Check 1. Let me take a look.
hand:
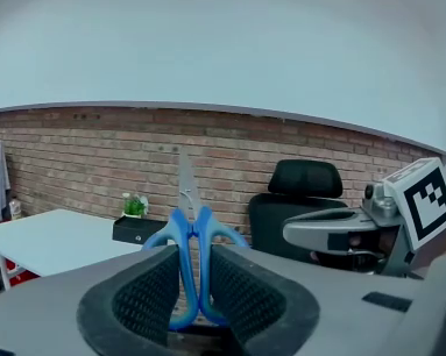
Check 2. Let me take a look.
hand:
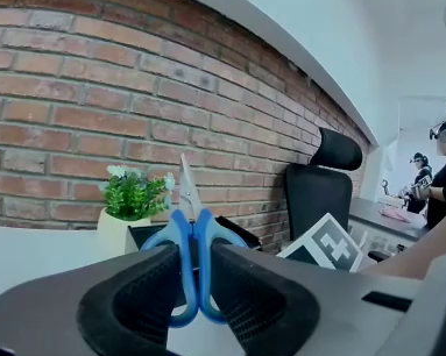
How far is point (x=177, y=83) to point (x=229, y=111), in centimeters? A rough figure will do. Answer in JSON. {"value_cm": 20}
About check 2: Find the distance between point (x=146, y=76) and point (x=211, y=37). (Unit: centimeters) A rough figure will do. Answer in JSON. {"value_cm": 27}
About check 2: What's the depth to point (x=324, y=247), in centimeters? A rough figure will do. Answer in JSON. {"value_cm": 17}
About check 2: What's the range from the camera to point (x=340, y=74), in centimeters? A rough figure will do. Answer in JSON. {"value_cm": 77}
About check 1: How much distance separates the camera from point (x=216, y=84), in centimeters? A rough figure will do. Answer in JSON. {"value_cm": 83}
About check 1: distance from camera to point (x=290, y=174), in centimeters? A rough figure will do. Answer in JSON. {"value_cm": 86}
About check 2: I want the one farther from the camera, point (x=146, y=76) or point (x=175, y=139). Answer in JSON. {"value": "point (x=175, y=139)"}
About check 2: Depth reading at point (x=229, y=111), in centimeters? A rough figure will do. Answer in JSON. {"value_cm": 57}
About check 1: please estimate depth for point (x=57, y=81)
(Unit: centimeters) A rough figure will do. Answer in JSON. {"value_cm": 74}
